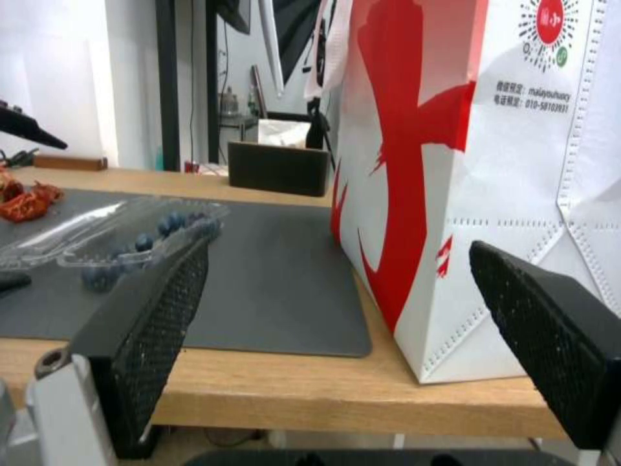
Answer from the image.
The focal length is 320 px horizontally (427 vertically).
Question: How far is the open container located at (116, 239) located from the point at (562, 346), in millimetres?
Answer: 449

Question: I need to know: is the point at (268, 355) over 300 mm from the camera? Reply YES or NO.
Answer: NO

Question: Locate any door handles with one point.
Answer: No door handles in view

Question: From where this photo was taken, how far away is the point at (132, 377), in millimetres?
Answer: 72

